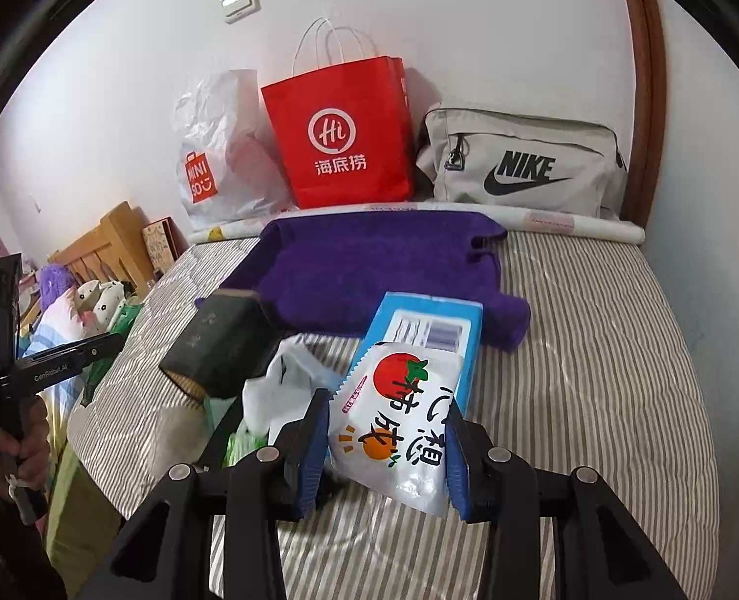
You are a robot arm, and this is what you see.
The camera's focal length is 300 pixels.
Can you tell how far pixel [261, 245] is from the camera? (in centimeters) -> Around 44.8 cm.
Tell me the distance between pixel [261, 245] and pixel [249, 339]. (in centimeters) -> That's roughly 20.3 cm.
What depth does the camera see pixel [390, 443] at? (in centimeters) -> 10.0 cm, roughly.
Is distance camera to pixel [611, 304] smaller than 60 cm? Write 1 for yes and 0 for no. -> 1
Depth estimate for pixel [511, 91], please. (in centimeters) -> I'd say 42.0 cm.
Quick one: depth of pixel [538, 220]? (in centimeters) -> It's roughly 38.7 cm from the lens.
